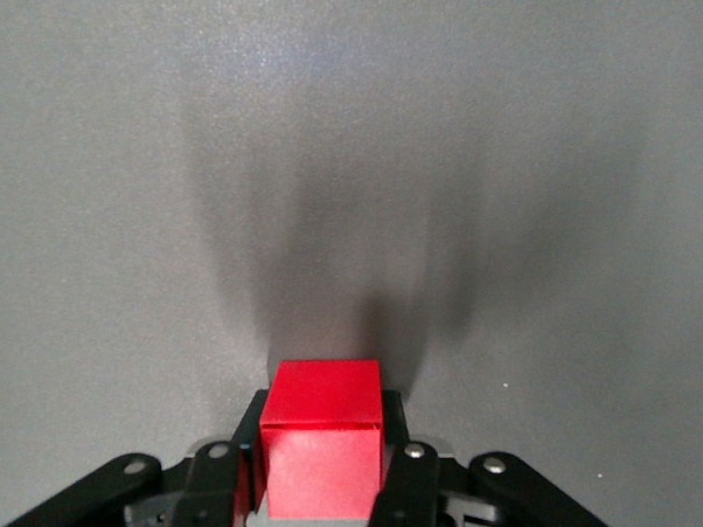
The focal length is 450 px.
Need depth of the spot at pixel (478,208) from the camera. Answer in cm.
14.4 centimeters

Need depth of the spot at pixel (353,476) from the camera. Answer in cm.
12.7 centimeters

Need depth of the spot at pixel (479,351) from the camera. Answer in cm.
15.7 centimeters

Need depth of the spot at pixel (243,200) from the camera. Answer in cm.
14.2 centimeters

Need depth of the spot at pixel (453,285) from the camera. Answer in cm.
15.1 centimeters

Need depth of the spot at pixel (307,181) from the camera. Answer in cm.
14.1 centimeters

